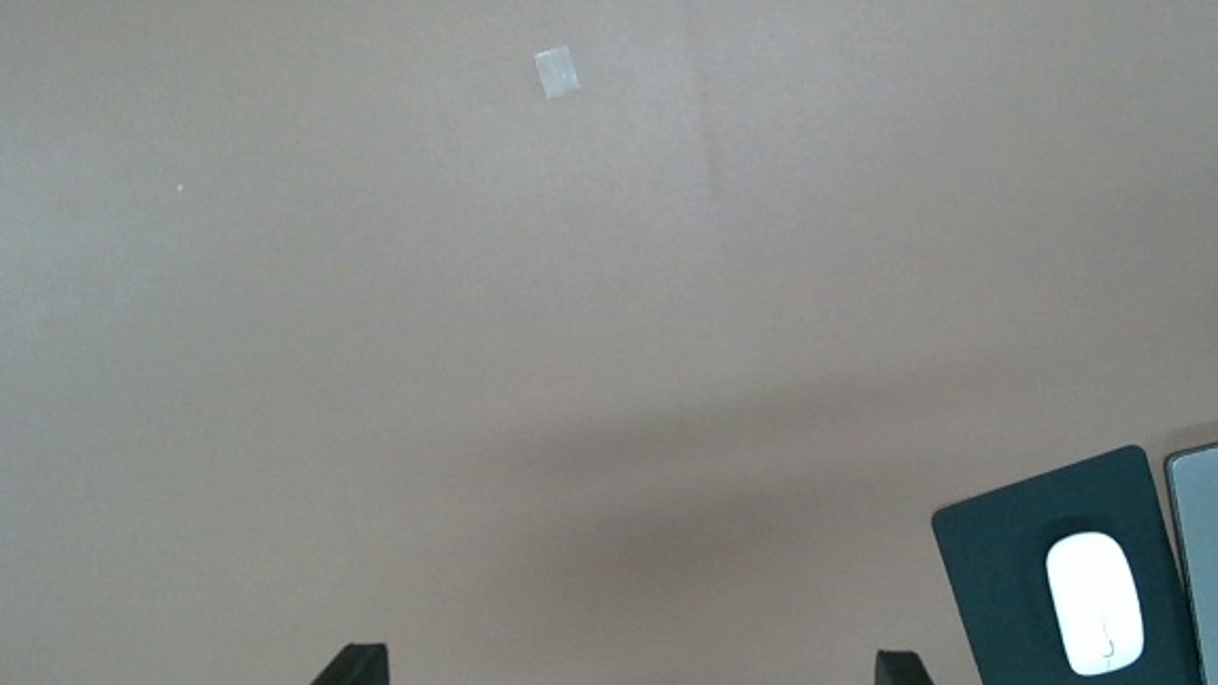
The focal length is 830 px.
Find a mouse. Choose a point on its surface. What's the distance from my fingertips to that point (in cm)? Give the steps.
Where the fingertips would meet: pixel (635, 667), depth ≈ 16.4 cm
Mouse: pixel (1093, 590), depth ≈ 59.5 cm
Ahead = object depth - fingertip depth = 59.5 - 16.4 = 43.1 cm
Right of the fingertips ≈ 30.6 cm
Down from the fingertips ≈ 10.8 cm
Straight-line distance = √(ahead² + right² + down²) = √(43.1² + 30.6² + 10.8²) = 54.0 cm
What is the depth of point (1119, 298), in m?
0.57
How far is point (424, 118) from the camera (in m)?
0.56
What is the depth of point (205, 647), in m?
0.63
